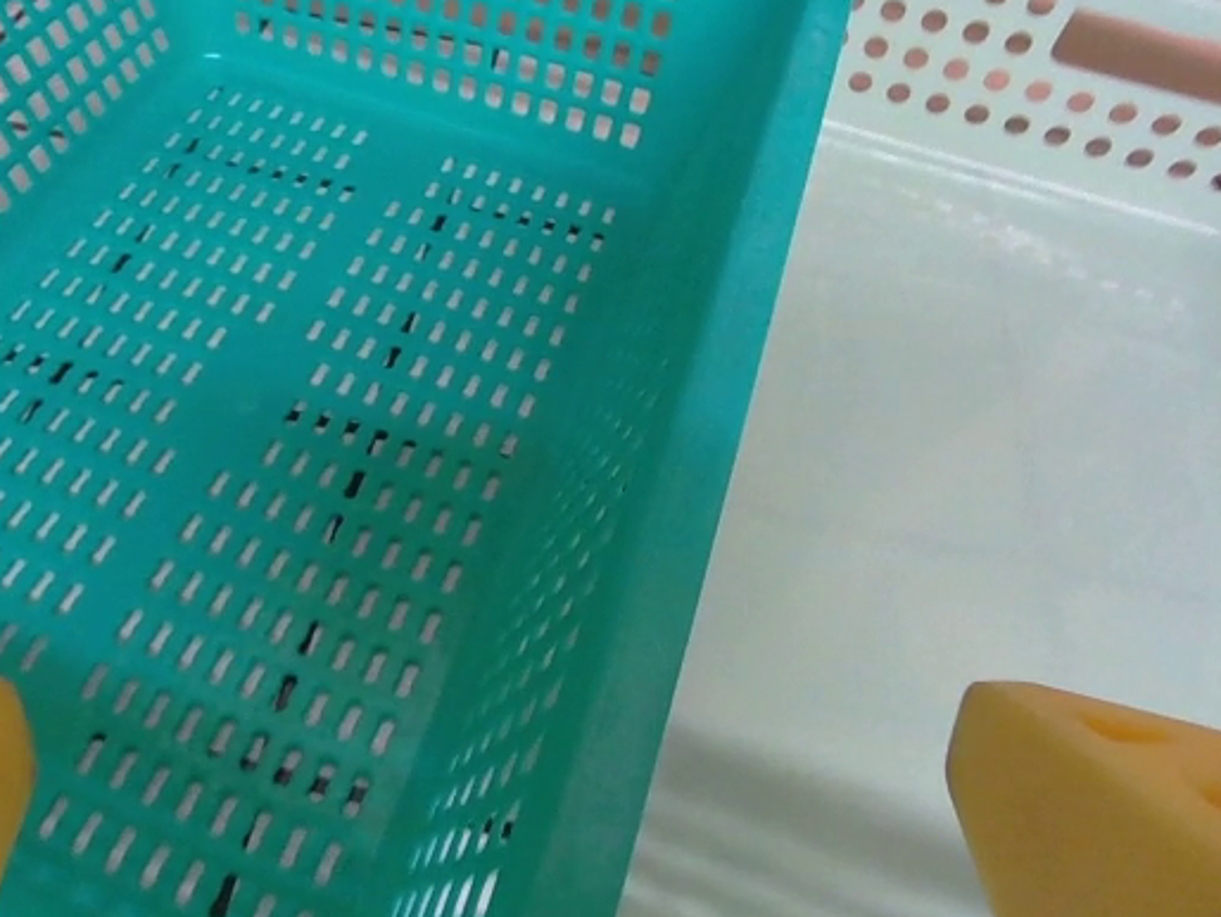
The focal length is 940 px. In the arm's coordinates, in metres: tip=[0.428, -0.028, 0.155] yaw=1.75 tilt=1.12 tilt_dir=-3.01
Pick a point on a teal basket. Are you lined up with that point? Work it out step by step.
Teal basket: pixel (198, 331)
Where the gripper would land if lowered vertically: (437, 910)
Error right in the picture: about -0.079 m
Error up in the picture: about 0.165 m
Picture right, in the arm's axes = (cos(yaw), sin(yaw)) = (cos(1.75), sin(1.75)) = (-0.178, 0.984)
Picture up, in the arm's axes = (-sin(yaw), cos(yaw)) = (-0.984, -0.178)
Move = error right * picture right + error up * picture up = -0.079 * (-0.178, 0.984) + 0.165 * (-0.984, -0.178) = (-0.148, -0.107) m
Target = tip + move = (0.428, -0.028) + (-0.148, -0.107) = (0.280, -0.135) m
Length of the move = sqrt((-0.148)^2 + (-0.107)^2) = 0.183 m
Lined up (within 0.02 m)? 0.183 >= 0.02, so no
